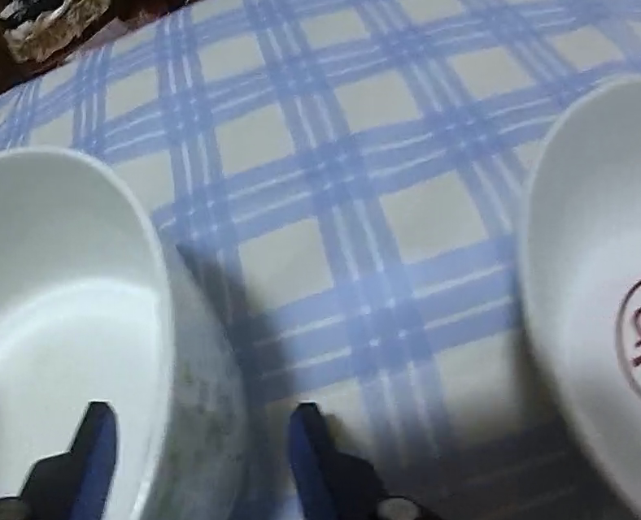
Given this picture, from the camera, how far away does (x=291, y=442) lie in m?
0.113

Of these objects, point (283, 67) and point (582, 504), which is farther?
point (283, 67)

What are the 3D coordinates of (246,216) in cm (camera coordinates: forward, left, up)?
(17.0, 2.5, 1.5)

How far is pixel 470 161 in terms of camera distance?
0.539 feet

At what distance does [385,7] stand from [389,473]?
201 mm

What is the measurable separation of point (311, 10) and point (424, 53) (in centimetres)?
6.7

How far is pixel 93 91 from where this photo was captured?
230 millimetres

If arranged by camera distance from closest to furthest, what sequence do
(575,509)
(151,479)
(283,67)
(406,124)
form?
(151,479), (575,509), (406,124), (283,67)

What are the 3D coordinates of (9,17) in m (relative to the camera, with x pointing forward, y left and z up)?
(0.907, 0.686, 0.592)

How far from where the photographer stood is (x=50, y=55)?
3.128 ft

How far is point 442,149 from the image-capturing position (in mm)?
169

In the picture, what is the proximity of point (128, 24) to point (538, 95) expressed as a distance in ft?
3.242

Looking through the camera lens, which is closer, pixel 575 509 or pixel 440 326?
pixel 575 509

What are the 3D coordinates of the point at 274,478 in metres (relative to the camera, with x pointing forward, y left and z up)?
(0.124, 0.010, -0.058)

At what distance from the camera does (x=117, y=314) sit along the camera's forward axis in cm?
15.8

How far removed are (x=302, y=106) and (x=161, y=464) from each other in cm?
15.3

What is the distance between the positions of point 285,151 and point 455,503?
13.0 centimetres

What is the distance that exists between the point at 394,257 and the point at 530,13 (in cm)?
14.9

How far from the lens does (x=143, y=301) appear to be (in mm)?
158

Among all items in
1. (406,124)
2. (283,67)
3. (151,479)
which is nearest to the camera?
(151,479)

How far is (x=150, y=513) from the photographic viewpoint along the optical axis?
6.8 centimetres

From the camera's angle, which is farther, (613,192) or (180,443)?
(613,192)

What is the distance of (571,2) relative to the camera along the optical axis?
0.664 feet
